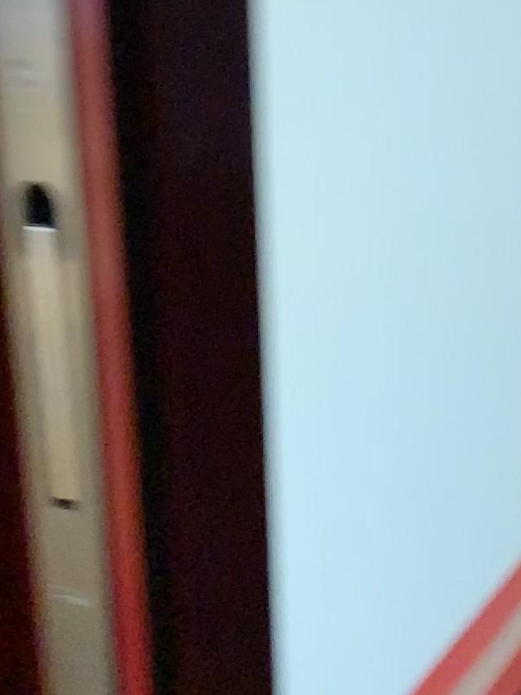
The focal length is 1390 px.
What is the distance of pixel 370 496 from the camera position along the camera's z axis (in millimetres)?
1334

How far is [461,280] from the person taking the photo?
1.27 metres

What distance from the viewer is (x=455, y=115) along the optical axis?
1.22 meters

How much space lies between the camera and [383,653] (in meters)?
1.39

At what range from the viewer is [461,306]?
128 centimetres
